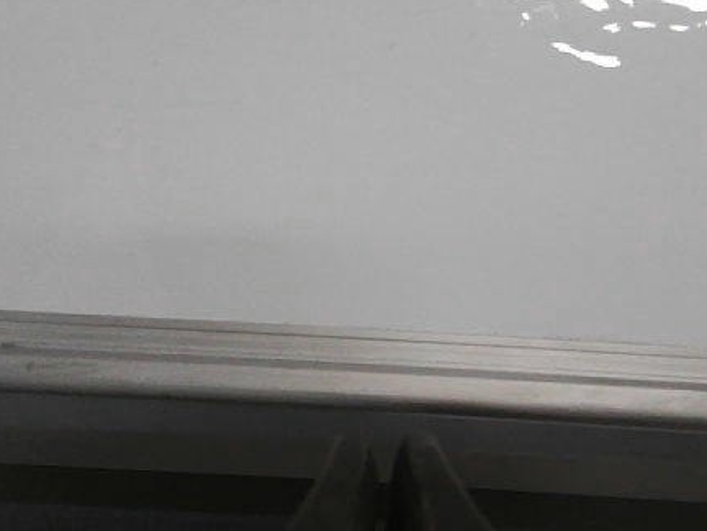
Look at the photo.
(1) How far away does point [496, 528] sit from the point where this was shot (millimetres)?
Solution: 245
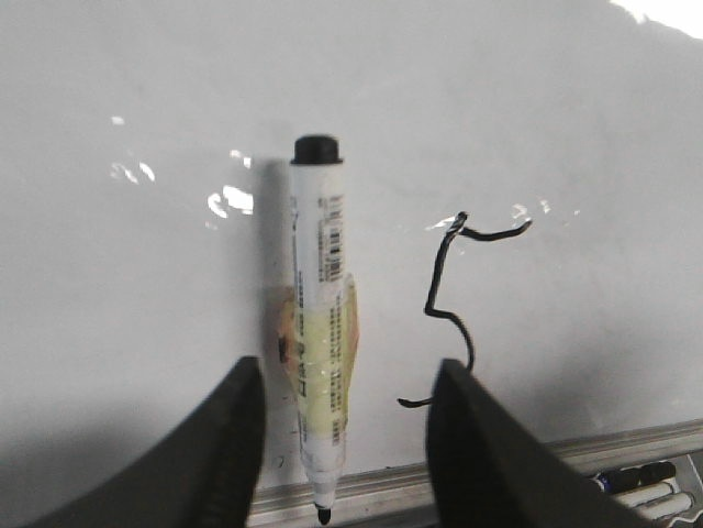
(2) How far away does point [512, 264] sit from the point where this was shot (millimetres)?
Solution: 227
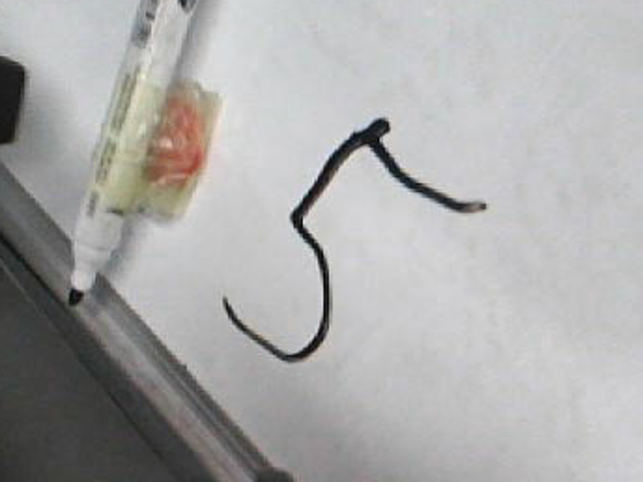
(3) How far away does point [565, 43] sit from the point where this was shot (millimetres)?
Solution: 234
